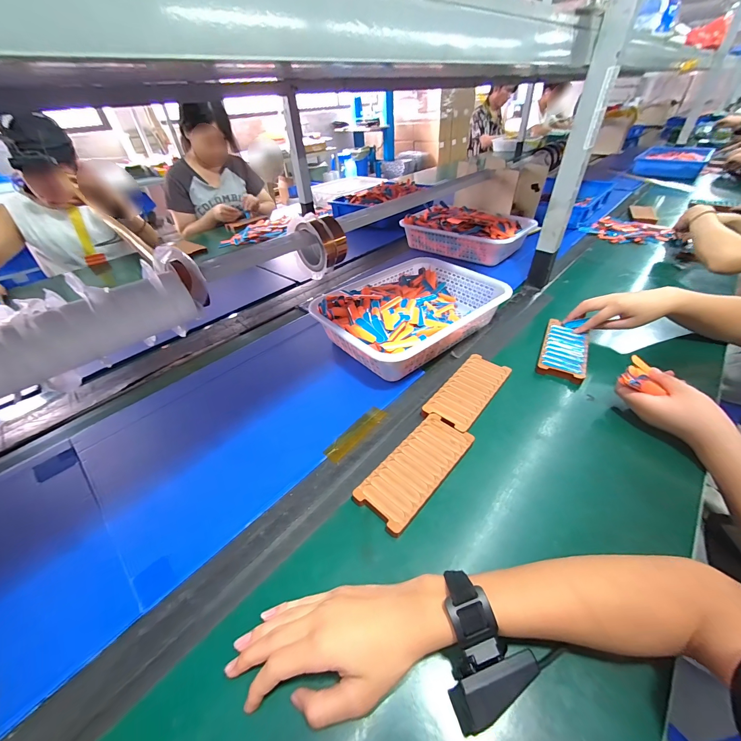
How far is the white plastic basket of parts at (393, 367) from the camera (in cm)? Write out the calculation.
Edges: (308, 310), (511, 288)
Actual size ≈ 42.4 cm
Apparent size = √((511 − 308)² + (310 − 288)²) = 204 px
Focal length ≈ 320 px
Depth = focal length × actual size ÷ apparent size = 320 × 42.4 ÷ 204 = 66.5 cm
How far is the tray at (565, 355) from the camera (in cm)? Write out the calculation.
Edges: (576, 319), (576, 384)
Actual size ≈ 12.3 cm
Apparent size = 384 − 319 = 65 px
Depth = focal length × actual size ÷ apparent size = 320 × 12.3 ÷ 65 = 60.6 cm
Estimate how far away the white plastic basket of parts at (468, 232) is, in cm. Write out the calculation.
Edges: (400, 223), (522, 244)
Actual size ≈ 39.1 cm
Apparent size = √((522 − 400)² + (244 − 223)²) = 124 px
Depth = focal length × actual size ÷ apparent size = 320 × 39.1 ÷ 124 = 100.9 cm
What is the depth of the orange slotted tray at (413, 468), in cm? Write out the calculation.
Edges: (473, 436), (387, 529)
Actual size ≈ 17.1 cm
Apparent size = √((473 − 387)² + (529 − 436)²) = 127 px
Depth = focal length × actual size ÷ apparent size = 320 × 17.1 ÷ 127 = 43.1 cm
